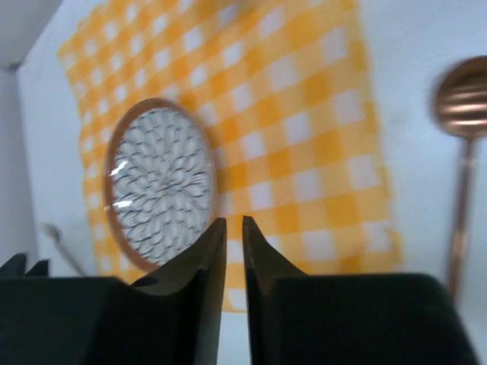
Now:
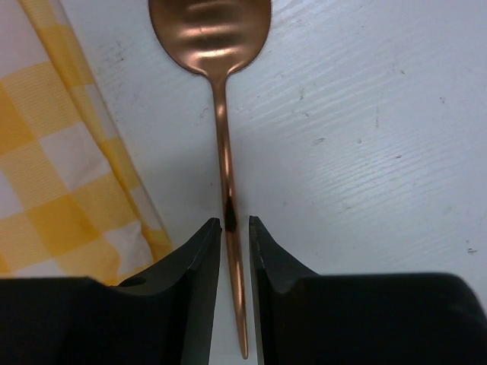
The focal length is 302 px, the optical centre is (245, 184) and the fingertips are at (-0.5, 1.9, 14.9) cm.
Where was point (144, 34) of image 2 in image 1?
[422, 109]
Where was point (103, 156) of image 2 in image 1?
[378, 175]
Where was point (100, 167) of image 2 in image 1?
[374, 182]
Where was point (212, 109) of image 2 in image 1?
[460, 157]
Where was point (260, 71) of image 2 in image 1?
out of view
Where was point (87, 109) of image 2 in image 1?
[375, 147]
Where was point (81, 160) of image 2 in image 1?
[364, 175]
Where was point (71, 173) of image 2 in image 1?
[356, 182]
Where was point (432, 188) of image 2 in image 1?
out of view
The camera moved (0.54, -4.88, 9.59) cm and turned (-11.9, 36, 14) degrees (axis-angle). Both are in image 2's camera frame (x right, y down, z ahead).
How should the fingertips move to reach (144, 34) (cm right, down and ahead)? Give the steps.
Match in image 1: (422, 109)
Lens distortion: too large to triangulate
Estimated depth: about 13.3 cm
Right of the camera = (x - centre x) * depth / focal length = (144 - 245) * 13.3 / 302 = -4.4 cm
Down from the camera = (y - centre y) * depth / focal length = (34 - 184) * 13.3 / 302 = -6.6 cm
From the fingertips = (right, down, depth) - fingertips = (-4.4, -6.6, 13.3) - (-0.5, 1.9, 14.9) = (-3.9, -8.5, -1.6) cm
Would closing now pinch that exact spot? no
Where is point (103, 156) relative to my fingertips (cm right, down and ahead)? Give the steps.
Match in image 1: (378, 175)
Lens distortion: small
Without the rotation = (378, 175) rotated by (11.9, -36, -14) degrees = (168, 104)
Disparity in x = 168 - 103 = 65 px
Pixels from centre = 168 - 245 = -77 px
Depth = (focal length * move right - pixels from centre * move ahead) / disparity = (302 * 0.54 - (-77) * 9.59) / 65 = (163.08 - (-738.43)) / 65 = 901.51 / 65 = 13.9 cm
Right of the camera = (x - centre x) * depth / focal length = (103 - 245) * 13.9 / 302 = -6.5 cm
Down from the camera = (y - centre y) * depth / focal length = (156 - 184) * 13.9 / 302 = -1.3 cm
From the fingertips = (right, down, depth) - fingertips = (-6.5, -1.3, 13.9) - (-0.5, 1.9, 14.9) = (-6.0, -3.2, -1.0) cm
Would closing now pinch that exact spot? no
